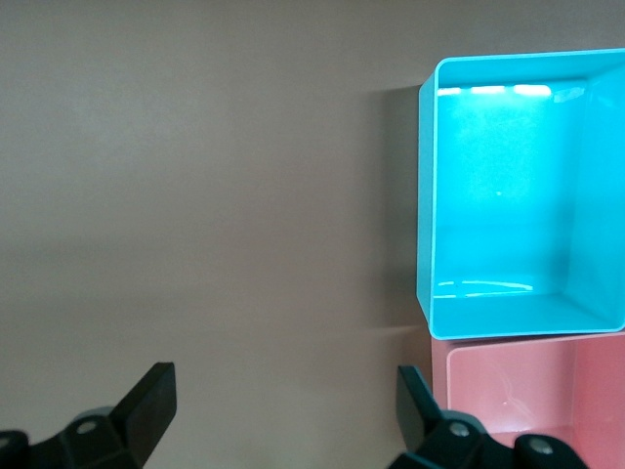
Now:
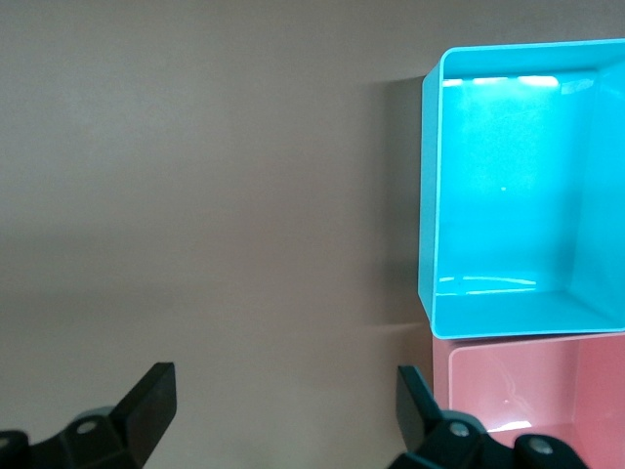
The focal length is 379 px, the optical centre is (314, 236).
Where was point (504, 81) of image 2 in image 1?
[499, 90]
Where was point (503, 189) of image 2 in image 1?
[498, 193]
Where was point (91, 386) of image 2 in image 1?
[96, 388]
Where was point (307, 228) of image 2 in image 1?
[308, 232]
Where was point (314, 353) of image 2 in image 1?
[315, 355]
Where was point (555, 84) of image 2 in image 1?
[547, 93]
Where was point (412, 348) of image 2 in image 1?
[411, 350]
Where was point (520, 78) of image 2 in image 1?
[514, 87]
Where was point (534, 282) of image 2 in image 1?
[531, 286]
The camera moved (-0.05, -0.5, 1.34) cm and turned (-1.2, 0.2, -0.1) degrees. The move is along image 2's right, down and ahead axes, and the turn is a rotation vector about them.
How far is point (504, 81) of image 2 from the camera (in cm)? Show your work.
Match in image 1: (499, 90)
Lens distortion: small
Corrected for the turn = (499, 90) rotated by (1.2, -0.2, 0.1) degrees = (499, 81)
Disparity in x = 499 − 504 = -5 px, too small to triangulate
Estimated depth ≈ 46.7 cm
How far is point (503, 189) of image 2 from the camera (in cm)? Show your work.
Match in image 1: (498, 193)
Lens distortion: small
Corrected for the turn = (498, 193) rotated by (1.2, -0.2, 0.1) degrees = (497, 185)
Disparity in x = 497 − 503 = -6 px, too small to triangulate
Estimated depth ≈ 49.9 cm
